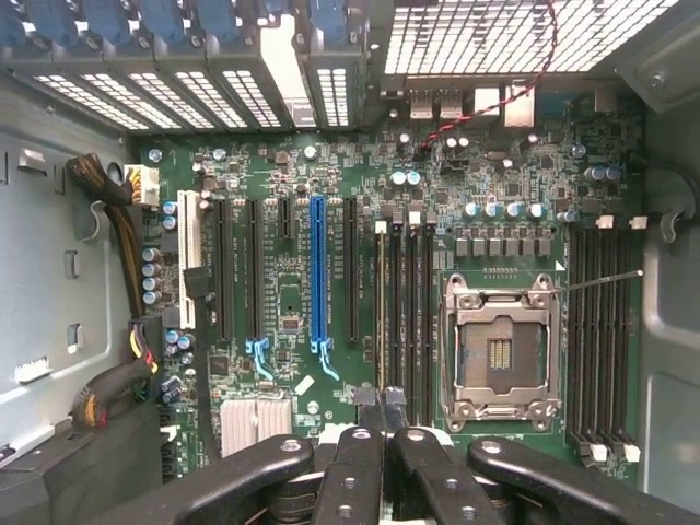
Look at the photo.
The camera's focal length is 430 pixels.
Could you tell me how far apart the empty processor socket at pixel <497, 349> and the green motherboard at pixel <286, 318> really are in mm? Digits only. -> 138
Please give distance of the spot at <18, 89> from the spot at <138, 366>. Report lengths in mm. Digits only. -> 141
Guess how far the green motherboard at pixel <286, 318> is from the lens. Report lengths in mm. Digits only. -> 281
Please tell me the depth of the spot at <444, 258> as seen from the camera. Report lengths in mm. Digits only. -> 277
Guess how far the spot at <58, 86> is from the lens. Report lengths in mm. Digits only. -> 193
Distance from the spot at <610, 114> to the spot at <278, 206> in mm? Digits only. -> 220
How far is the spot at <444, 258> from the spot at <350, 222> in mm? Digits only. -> 65
